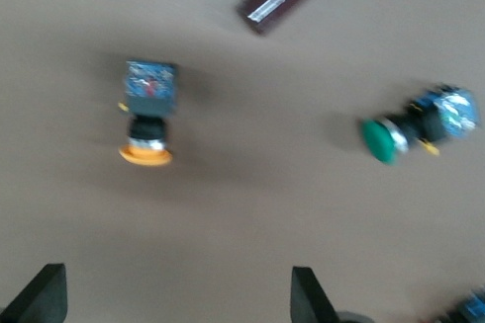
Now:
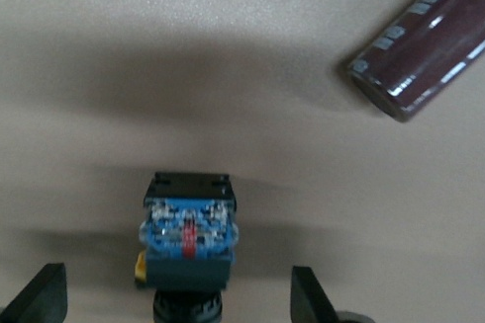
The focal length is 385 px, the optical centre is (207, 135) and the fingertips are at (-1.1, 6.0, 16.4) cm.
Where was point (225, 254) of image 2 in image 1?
[168, 96]
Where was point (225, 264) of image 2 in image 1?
[169, 102]
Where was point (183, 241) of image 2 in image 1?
[147, 87]
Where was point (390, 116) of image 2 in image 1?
[258, 34]
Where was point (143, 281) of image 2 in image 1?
[124, 110]
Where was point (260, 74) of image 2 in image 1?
[197, 9]
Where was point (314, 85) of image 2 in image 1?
[223, 16]
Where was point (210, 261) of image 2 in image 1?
[161, 99]
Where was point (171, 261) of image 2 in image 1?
[141, 97]
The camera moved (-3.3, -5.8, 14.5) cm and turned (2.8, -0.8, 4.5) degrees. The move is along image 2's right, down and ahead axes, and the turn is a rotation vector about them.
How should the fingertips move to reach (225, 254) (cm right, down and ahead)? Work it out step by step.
In image 1: (168, 96)
Lens distortion: small
Corrected for the turn = (168, 96) rotated by (-2.8, 0.8, -4.5) degrees = (171, 118)
Parallax in y = 118 - 254 = -136 px
Pixels from centre = 118 - 135 = -17 px
Depth = (focal length · move down - pixels from centre · move ahead) / parallax = (385 · (-5.8) - (-17) · 14.5) / (-136) = (-2233 - (-246.5)) / (-136) = -1986.5 / (-136) = 14.6 cm
Right of the camera = (x - centre x) · depth / focal length = (225 - 207) · 14.6 / 385 = 0.7 cm
Down from the camera = (y - centre y) · depth / focal length = (254 - 135) · 14.6 / 385 = 4.5 cm
Offset = (right, down, depth) - fingertips = (0.7, 4.5, 14.6) - (-1.1, 6.0, 16.4) = (1.8, -1.5, -1.8) cm
Would closing now pinch that exact spot? maybe
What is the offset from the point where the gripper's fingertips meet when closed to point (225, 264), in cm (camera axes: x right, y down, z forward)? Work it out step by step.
In image 1: (169, 102)
Lens distortion: small
Corrected for the turn = (169, 102) rotated by (-2.8, 0.8, -4.5) degrees = (173, 124)
Parallax in y = 124 - 264 = -140 px
Pixels from centre = 124 - 135 = -11 px
Depth = (focal length · move down - pixels from centre · move ahead) / parallax = (385 · (-5.8) - (-11) · 14.5) / (-140) = (-2233 - (-159.5)) / (-140) = -2073.5 / (-140) = 14.8 cm
Right of the camera = (x - centre x) · depth / focal length = (225 - 207) · 14.8 / 385 = 0.7 cm
Down from the camera = (y - centre y) · depth / focal length = (264 - 135) · 14.8 / 385 = 5.0 cm
Offset = (right, down, depth) - fingertips = (0.7, 5.0, 14.8) - (-1.1, 6.0, 16.4) = (1.8, -1.0, -1.6) cm
Would closing now pinch that exact spot? maybe
